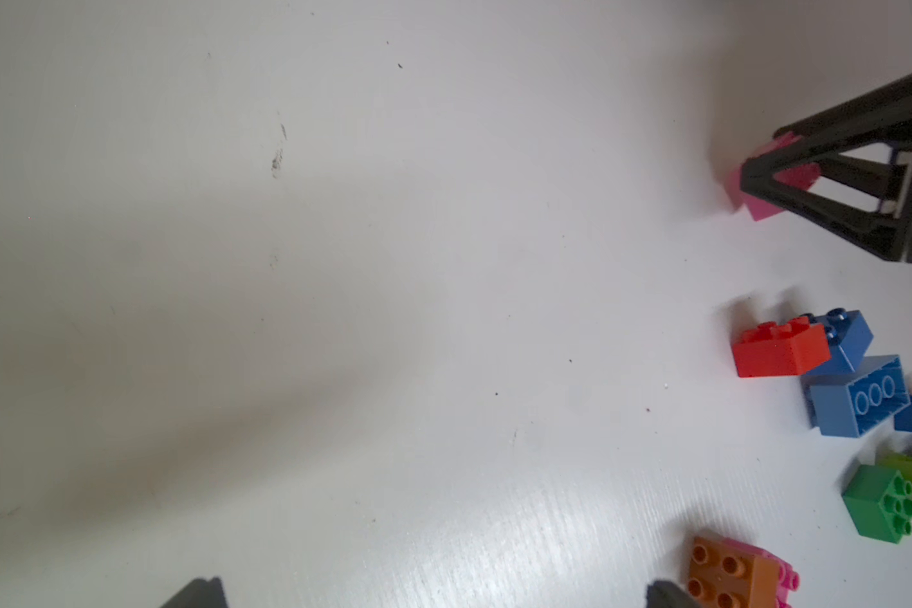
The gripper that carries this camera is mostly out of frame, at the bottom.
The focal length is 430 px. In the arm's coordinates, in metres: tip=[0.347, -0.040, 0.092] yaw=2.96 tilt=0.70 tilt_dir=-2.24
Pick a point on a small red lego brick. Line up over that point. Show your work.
Small red lego brick: at (776, 350)
Going straight down, the gripper lands at: (359, 522)
Gap right in the picture ≈ 0.222 m
Gap up in the picture ≈ 0.072 m
Picture right, in the arm's axes = (cos(yaw), sin(yaw)) = (cos(2.96), sin(2.96)) = (-0.984, 0.181)
Picture up, in the arm's axes = (-sin(yaw), cos(yaw)) = (-0.181, -0.984)
Move = gap right × picture right + gap up × picture up = 0.222 × (-0.984, 0.181) + 0.072 × (-0.181, -0.984) = (-0.231, -0.031) m
Target = tip + move = (0.347, -0.040) + (-0.231, -0.031) = (0.116, -0.071) m
Distance to move = √((-0.231)² + (-0.031)²) = 0.233 m
Lined up to begin with (within 0.02 m)? 0.233 ≥ 0.02, so no
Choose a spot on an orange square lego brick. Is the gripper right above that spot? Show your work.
Orange square lego brick: at (733, 578)
Going straight down, the gripper lands at: (359, 522)
Gap right in the picture ≈ 0.187 m
Gap up in the picture ≈ -0.037 m
Picture right, in the arm's axes = (cos(yaw), sin(yaw)) = (cos(2.96), sin(2.96)) = (-0.984, 0.181)
Picture up, in the arm's axes = (-sin(yaw), cos(yaw)) = (-0.181, -0.984)
Move = gap right × picture right + gap up × picture up = 0.187 × (-0.984, 0.181) + (-0.037) × (-0.181, -0.984) = (-0.177, 0.070) m
Target = tip + move = (0.347, -0.040) + (-0.177, 0.070) = (0.170, 0.030) m
Distance to move = √((-0.177)² + 0.070²) = 0.190 m
Lined up (within 0.02 m)? 0.190 ≥ 0.02, so no
